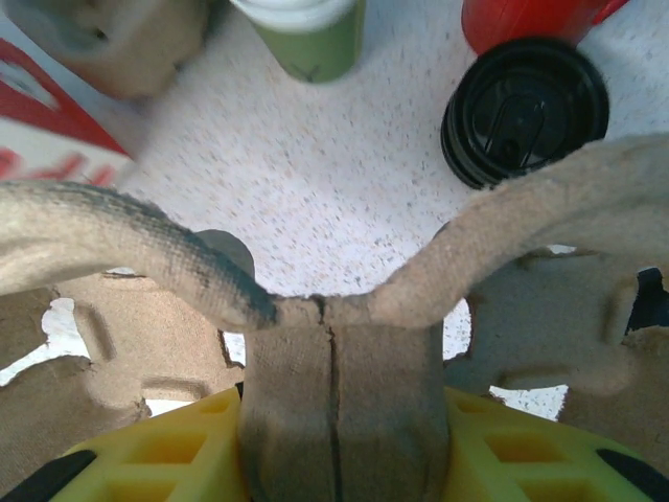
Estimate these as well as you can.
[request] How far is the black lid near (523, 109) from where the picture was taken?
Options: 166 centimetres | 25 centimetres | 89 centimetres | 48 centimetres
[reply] 25 centimetres
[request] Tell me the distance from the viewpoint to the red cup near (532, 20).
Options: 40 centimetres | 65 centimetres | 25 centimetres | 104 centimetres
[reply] 25 centimetres
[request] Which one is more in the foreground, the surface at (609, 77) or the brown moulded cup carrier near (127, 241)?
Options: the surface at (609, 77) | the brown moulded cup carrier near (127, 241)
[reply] the brown moulded cup carrier near (127, 241)
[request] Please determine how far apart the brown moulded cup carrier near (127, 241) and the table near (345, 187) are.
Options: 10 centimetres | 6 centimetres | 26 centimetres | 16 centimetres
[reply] 26 centimetres
